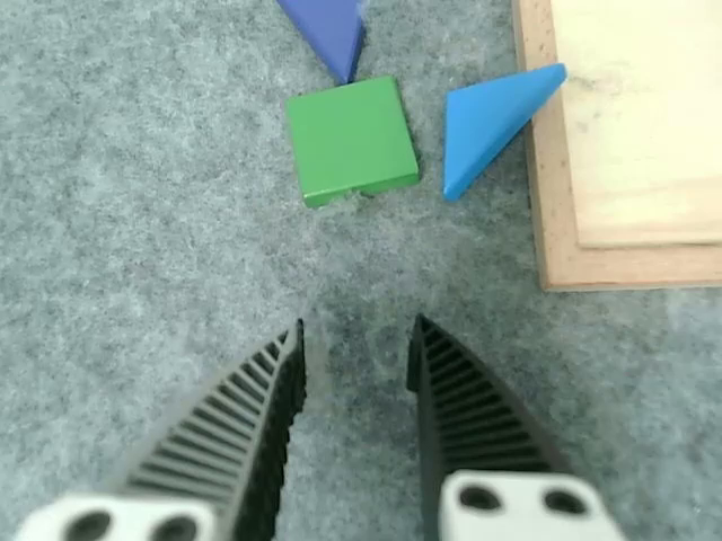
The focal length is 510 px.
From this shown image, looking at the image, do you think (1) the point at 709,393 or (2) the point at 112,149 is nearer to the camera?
(1) the point at 709,393

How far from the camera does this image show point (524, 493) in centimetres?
7.4

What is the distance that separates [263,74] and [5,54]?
0.096 m

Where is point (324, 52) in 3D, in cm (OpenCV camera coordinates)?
(-1.1, -7.0, 16.4)

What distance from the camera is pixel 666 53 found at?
160 mm

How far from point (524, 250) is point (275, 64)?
0.103m

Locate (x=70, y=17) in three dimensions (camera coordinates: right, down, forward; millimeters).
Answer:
(-105, -92, 185)

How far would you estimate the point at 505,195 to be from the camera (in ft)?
0.511

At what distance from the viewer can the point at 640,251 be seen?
5.54 inches

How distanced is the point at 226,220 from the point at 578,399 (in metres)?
0.118

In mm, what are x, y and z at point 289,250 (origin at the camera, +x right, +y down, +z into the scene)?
(-22, -6, 159)

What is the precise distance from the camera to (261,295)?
157 mm

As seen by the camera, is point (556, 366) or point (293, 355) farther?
point (556, 366)

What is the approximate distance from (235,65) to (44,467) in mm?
140

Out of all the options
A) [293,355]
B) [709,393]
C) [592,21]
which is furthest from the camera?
[592,21]

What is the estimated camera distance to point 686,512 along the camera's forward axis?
134 millimetres

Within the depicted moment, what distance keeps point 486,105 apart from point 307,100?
54mm

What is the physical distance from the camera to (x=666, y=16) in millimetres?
163

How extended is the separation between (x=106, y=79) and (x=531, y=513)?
0.184 meters

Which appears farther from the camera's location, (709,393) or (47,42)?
(47,42)

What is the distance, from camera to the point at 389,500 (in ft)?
0.462

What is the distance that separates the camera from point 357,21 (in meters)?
0.163

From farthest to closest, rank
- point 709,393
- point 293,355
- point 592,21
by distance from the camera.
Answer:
point 592,21, point 709,393, point 293,355
